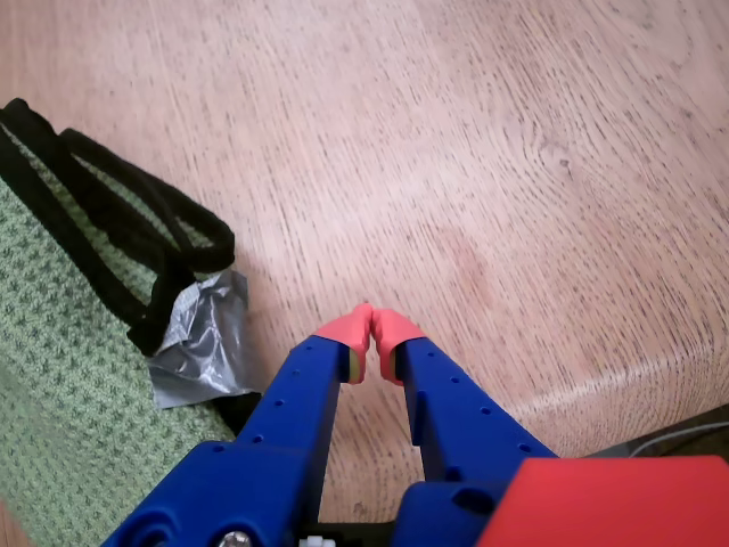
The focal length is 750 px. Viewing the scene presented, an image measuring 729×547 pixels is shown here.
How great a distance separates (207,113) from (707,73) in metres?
0.345

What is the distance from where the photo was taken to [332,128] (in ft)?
1.630

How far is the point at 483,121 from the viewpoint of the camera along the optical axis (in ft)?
1.606

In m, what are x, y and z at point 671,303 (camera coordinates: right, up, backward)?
(0.165, -0.020, -0.432)

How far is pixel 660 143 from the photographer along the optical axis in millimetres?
474

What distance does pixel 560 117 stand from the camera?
1.596 feet

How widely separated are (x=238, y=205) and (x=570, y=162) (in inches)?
8.40

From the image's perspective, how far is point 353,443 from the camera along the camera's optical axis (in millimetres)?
394

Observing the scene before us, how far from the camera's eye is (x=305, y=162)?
19.17 inches

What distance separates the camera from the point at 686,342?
16.41 inches

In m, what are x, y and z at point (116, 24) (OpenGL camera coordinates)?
(-0.207, 0.186, -0.547)

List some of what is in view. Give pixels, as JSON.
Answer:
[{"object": "green cloth", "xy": [56, 377]}]

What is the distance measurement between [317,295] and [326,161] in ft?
0.311

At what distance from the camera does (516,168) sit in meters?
0.474

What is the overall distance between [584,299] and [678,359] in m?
0.063
